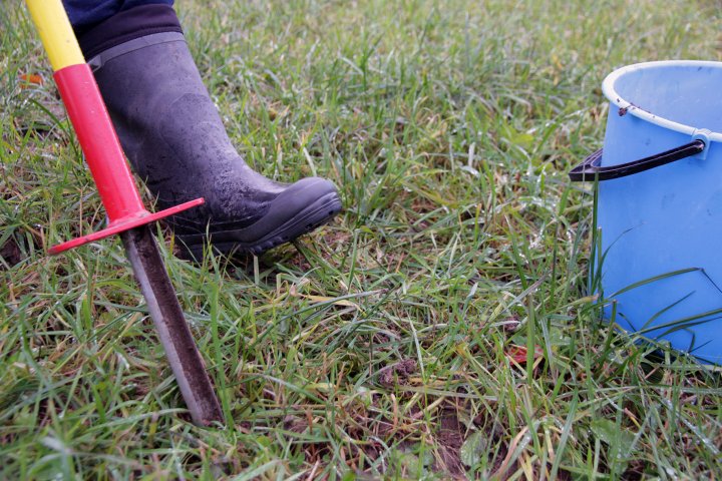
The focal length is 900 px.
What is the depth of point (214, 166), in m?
1.238
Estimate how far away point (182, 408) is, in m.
1.005
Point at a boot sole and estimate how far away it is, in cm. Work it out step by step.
Location: (266, 238)
Endpoints: (182, 253), (340, 210)
Size in pixels = √((340 - 182)² + (253 - 210)²) = 164 px
Actual size ≈ 22.2 cm
Distance from the camera = focal length · actual size / size in pixels = 900 · 22.2 / 164 = 121.8 cm
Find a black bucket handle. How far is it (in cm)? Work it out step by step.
Location: (632, 166)
Endpoints: (570, 175), (704, 148)
Size in pixels = √((704 - 570)² + (175 - 148)²) = 137 px
Actual size ≈ 16.7 cm
Distance from the camera = focal length · actual size / size in pixels = 900 · 16.7 / 137 = 109.7 cm
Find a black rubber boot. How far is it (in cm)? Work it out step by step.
Location: (199, 152)
Endpoints: (104, 52), (281, 243)
Size in pixels = √((281 - 104)² + (243 - 52)²) = 260 px
Actual size ≈ 35.6 cm
Distance from the camera = focal length · actual size / size in pixels = 900 · 35.6 / 260 = 123.2 cm
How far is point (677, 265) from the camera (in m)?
1.099
